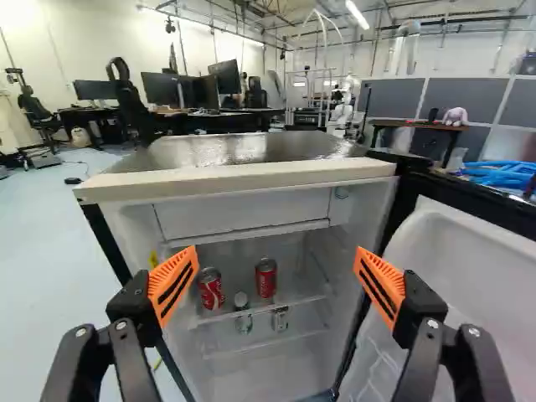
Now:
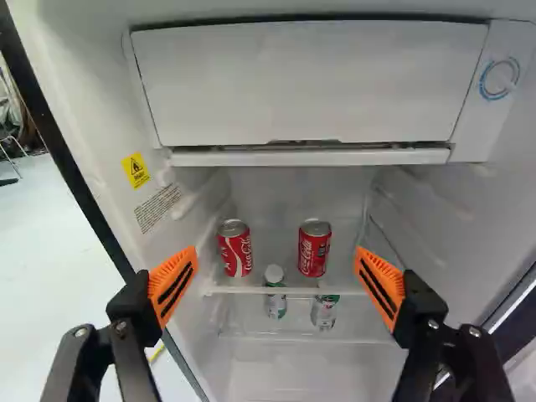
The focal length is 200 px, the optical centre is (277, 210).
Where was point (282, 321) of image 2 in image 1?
[250, 333]
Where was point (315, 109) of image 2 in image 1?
[257, 212]
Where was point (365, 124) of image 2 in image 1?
[284, 216]
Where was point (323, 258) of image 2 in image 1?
[274, 284]
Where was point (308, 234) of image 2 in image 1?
[261, 271]
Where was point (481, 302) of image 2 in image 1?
[356, 297]
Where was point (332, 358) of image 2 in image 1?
[290, 352]
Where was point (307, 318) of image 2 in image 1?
[268, 327]
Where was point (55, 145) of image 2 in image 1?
[115, 263]
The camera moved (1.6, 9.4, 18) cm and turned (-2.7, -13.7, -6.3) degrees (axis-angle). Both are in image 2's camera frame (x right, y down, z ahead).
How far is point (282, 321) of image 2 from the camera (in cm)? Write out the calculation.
In image 1: (250, 333)
Lens distortion: small
Without the rotation = (250, 333) rotated by (2.7, 13.7, 6.3) degrees = (286, 318)
Disparity in x = 286 - 282 = 4 px, too small to triangulate
Estimated depth ≈ 49.2 cm
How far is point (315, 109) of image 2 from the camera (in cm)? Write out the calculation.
In image 1: (257, 212)
Lens distortion: small
Without the rotation = (257, 212) rotated by (2.7, 13.7, 6.3) degrees = (305, 203)
Disparity in y = 203 - 109 = 94 px
Pixels from centre = 203 - 210 = -7 px
Depth = (focal length × move down - pixels from centre × move ahead) / disparity = (200 × 9.4 - (-7) × 18) / 94 = (1880 - (-126)) / 94 = 2006 / 94 = 21.3 cm
